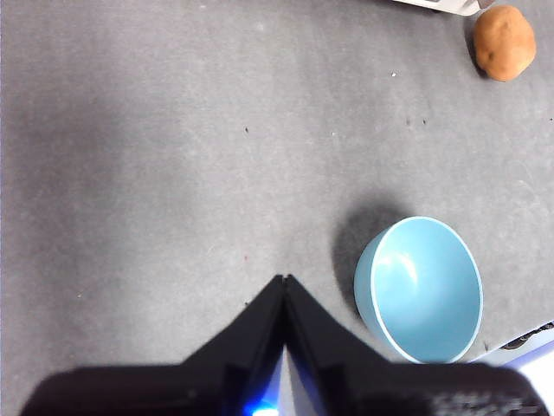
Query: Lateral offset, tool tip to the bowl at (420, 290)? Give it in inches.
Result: 5.1 inches to the right.
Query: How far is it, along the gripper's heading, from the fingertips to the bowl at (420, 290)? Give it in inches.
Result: ~8.6 inches.
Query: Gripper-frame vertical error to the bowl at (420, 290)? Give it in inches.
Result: 5.2 inches down.
